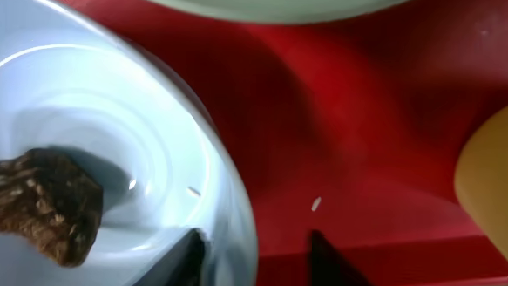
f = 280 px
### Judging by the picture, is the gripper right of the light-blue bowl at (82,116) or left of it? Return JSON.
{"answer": "right"}

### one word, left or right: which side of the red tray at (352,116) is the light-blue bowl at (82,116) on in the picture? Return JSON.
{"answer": "left"}

